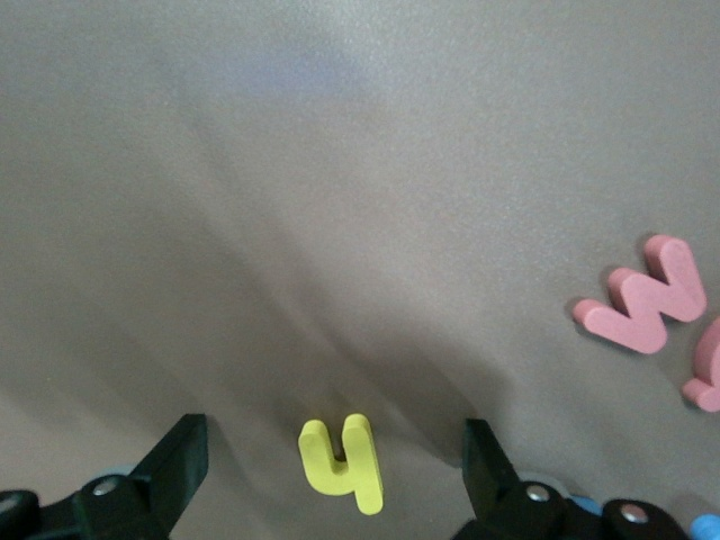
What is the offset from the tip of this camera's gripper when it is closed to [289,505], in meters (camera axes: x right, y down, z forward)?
(-0.016, 0.020, -0.011)

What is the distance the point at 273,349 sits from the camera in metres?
0.141

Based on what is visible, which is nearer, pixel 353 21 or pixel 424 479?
pixel 353 21

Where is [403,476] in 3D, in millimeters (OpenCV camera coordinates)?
(14, 69, 149)

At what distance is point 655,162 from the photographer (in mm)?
125

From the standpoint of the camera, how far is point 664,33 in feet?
0.385

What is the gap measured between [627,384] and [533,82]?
9.8 centimetres

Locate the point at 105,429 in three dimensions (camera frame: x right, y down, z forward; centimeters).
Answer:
(-8.9, 5.3, 14.9)

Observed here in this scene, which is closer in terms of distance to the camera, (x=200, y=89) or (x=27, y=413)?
(x=200, y=89)

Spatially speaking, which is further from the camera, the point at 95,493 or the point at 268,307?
the point at 268,307

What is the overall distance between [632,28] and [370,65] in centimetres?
7.2

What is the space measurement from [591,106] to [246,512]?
17.3cm

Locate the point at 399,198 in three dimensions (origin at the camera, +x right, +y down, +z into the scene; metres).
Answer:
(0.011, -0.023, 0.129)

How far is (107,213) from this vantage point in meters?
0.133

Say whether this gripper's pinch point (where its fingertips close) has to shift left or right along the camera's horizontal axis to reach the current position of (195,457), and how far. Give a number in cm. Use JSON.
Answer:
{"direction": "left", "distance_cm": 4.4}

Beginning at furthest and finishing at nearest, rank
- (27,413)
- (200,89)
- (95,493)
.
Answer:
(27,413) > (200,89) > (95,493)

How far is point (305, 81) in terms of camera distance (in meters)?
0.123

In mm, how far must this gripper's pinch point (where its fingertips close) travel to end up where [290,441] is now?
23

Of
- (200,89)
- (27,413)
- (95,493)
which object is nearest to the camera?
(95,493)

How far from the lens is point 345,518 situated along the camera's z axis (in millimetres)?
154

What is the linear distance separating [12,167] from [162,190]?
0.151 ft

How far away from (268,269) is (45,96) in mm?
82

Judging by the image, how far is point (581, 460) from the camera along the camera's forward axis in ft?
0.477

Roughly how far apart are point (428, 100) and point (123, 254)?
0.340ft

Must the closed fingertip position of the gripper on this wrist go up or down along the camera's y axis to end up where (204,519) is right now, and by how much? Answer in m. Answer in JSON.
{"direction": "down", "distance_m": 0.026}

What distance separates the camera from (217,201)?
13.1cm

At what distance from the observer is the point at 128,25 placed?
121 mm
